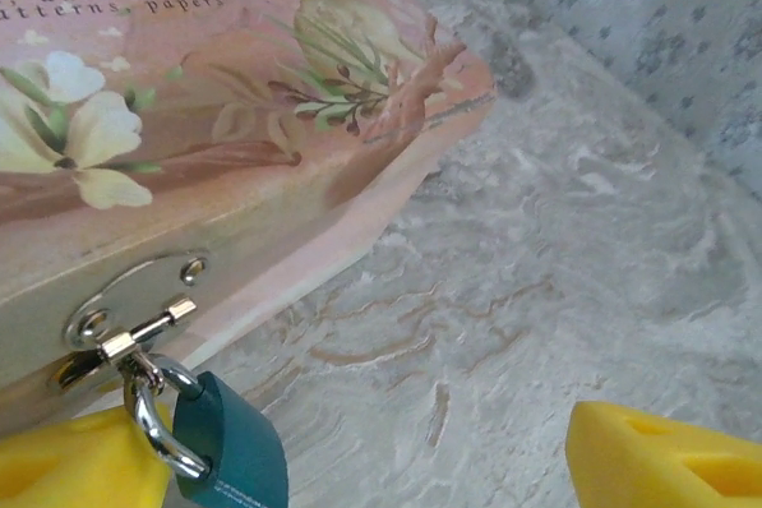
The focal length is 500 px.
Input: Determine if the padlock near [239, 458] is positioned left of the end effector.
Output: Yes
